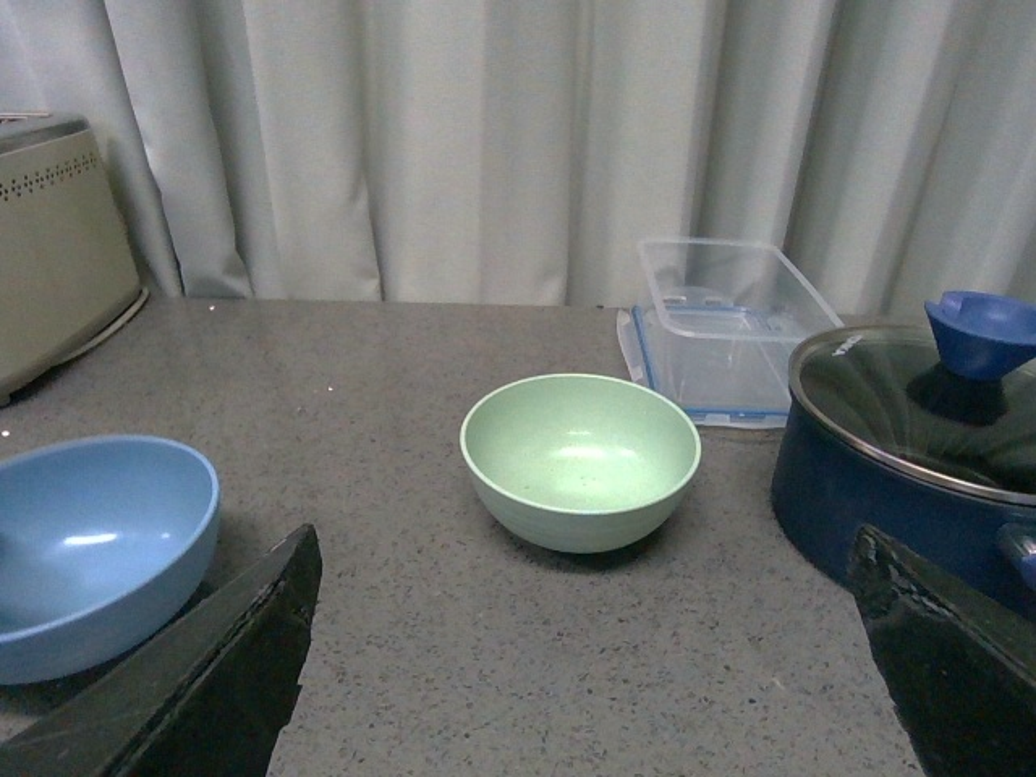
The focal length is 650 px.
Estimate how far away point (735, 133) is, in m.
0.635
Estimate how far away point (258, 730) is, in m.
0.082
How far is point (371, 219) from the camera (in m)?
0.663
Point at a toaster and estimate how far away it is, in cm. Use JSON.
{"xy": [70, 279], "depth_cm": 57.7}
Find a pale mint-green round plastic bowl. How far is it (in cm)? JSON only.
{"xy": [580, 460], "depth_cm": 43.3}
